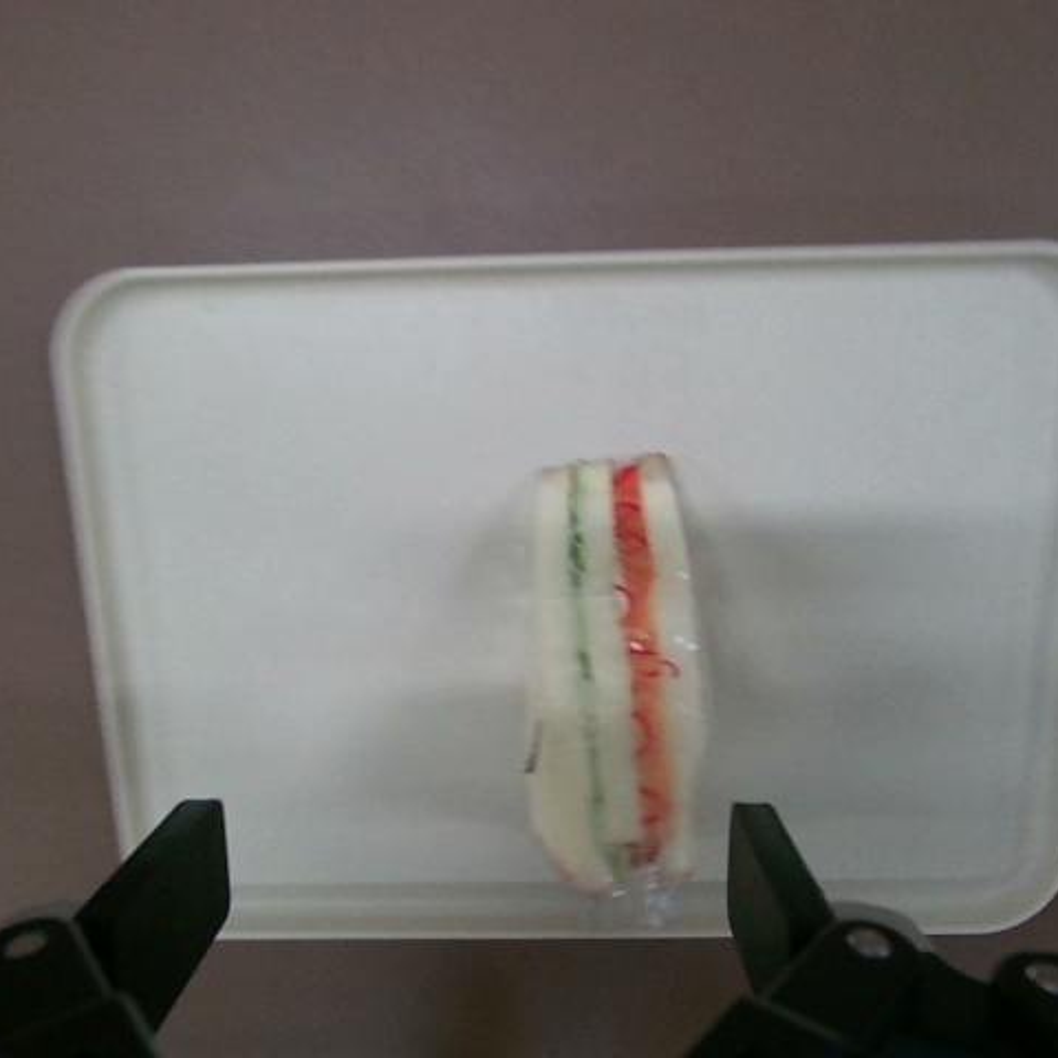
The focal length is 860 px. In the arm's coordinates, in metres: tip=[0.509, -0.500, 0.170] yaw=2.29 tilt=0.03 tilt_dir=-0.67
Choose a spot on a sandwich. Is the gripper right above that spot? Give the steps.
Sandwich: pixel (609, 684)
Going straight down, the gripper lands at: (527, 603)
Error right in the image ≈ 0.028 m
Error up in the image ≈ -0.005 m
Image right, in the arm's axes = (cos(yaw), sin(yaw)) = (cos(2.29), sin(2.29)) = (-0.659, 0.752)
Image up, in the arm's axes = (-sin(yaw), cos(yaw)) = (-0.752, -0.659)
Move = error right × image right + error up × image up = 0.028 × (-0.659, 0.752) + (-0.005) × (-0.752, -0.659) = (-0.015, 0.024) m
Target = tip + move = (0.509, -0.500) + (-0.015, 0.024) = (0.494, -0.476) m
Length of the move = √((-0.015)² + 0.024²) = 0.028 m
Lined up (within 0.02 m)? 0.028 ≥ 0.02, so no
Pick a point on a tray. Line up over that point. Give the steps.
Tray: pixel (278, 552)
Going straight down, the gripper lands at: (527, 603)
Error right in the image ≈ -0.094 m
Error up in the image ≈ 0.020 m
Image right, in the arm's axes = (cos(yaw), sin(yaw)) = (cos(2.29), sin(2.29)) = (-0.659, 0.752)
Image up, in the arm's axes = (-sin(yaw), cos(yaw)) = (-0.752, -0.659)
Move = error right × image right + error up × image up = -0.094 × (-0.659, 0.752) + 0.020 × (-0.752, -0.659) = (0.047, -0.084) m
Target = tip + move = (0.509, -0.500) + (0.047, -0.084) = (0.556, -0.584) m
Length of the move = √(0.047² + (-0.084)²) = 0.096 m
Lined up before the move (within 0.02 m)? 0.096 ≥ 0.02, so no
